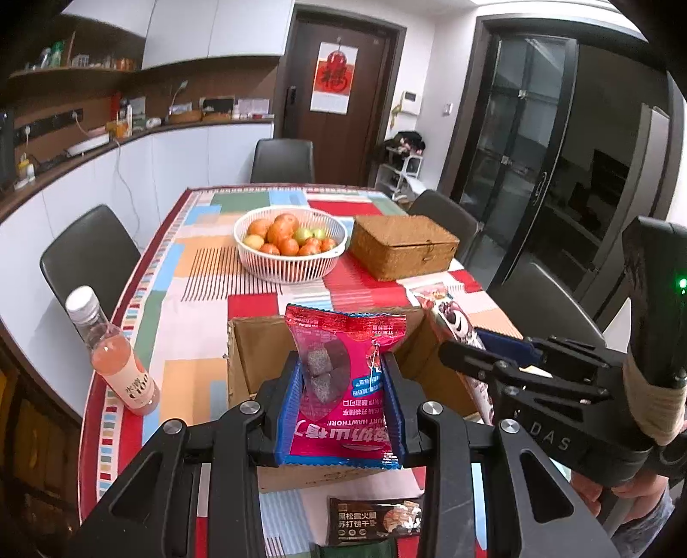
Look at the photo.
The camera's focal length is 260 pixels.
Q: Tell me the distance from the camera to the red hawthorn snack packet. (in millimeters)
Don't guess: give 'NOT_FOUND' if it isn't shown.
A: 100
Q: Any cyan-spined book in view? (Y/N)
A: N
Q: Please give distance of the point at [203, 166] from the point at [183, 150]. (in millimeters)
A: 202
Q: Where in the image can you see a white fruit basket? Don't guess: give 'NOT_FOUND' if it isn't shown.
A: [290, 253]
